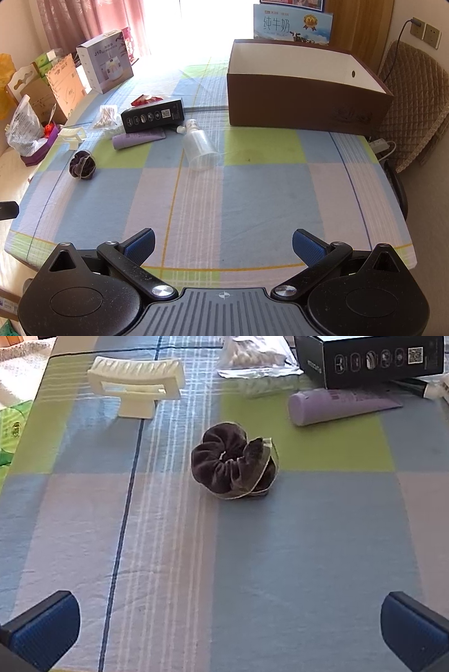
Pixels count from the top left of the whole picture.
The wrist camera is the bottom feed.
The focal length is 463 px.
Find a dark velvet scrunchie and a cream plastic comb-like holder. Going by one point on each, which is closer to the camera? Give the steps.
Dark velvet scrunchie: pixel (235, 460), depth ≈ 34.5 cm
Cream plastic comb-like holder: pixel (136, 380), depth ≈ 40.1 cm
Compare the depths: 34.5 < 40.1
Closer: dark velvet scrunchie
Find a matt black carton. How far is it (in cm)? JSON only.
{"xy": [370, 351], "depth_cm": 39.1}
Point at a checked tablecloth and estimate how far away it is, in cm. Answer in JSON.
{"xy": [302, 572], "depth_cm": 32.2}
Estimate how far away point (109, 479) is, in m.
0.382
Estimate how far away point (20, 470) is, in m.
0.393
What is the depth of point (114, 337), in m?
0.511
